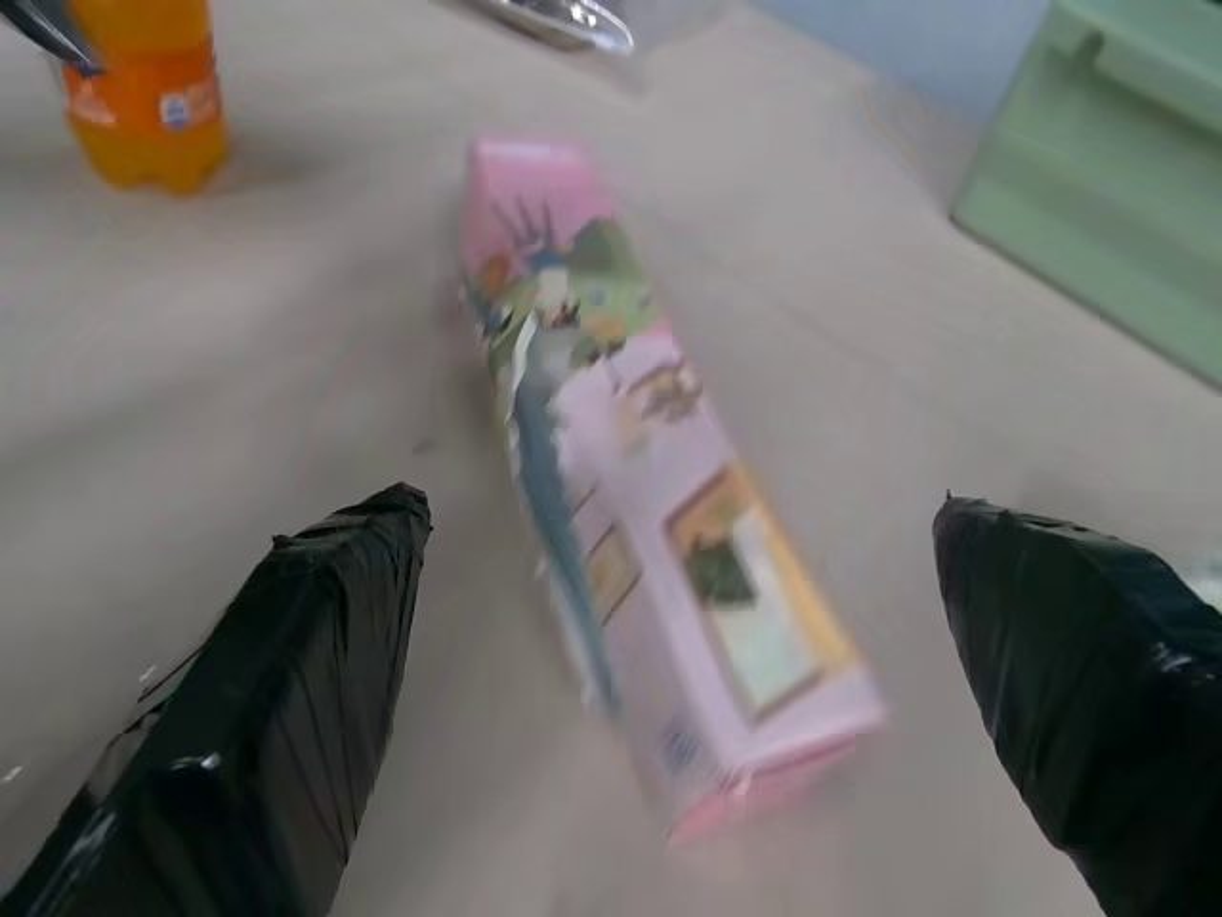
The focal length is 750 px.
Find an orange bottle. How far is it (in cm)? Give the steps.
Location: (146, 119)
Edges: (67, 97), (218, 97)
Size in the image = 218 - 67 = 151 px
Actual size ≈ 5.6 cm
Distance from the camera = focal length × actual size / size in the image = 750 × 5.6 / 151 = 27.8 cm
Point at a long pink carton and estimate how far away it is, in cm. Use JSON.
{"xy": [701, 631], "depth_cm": 18.3}
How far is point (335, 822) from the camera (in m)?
0.069
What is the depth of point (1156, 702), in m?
0.062
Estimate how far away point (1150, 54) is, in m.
0.373
